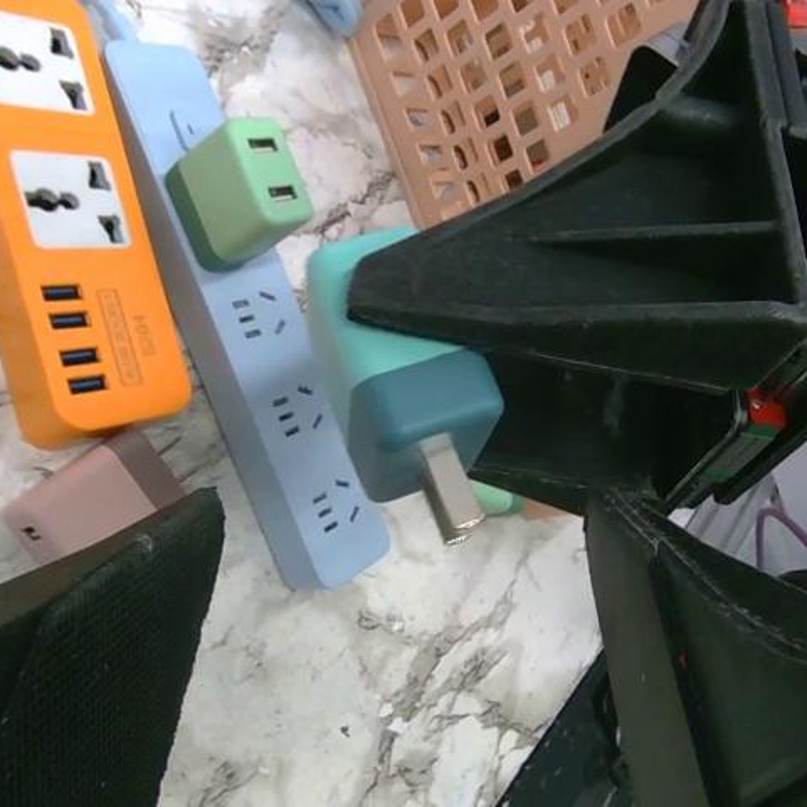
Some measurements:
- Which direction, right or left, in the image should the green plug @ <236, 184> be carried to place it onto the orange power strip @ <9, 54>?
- Left.
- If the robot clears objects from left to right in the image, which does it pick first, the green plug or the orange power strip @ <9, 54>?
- The orange power strip.
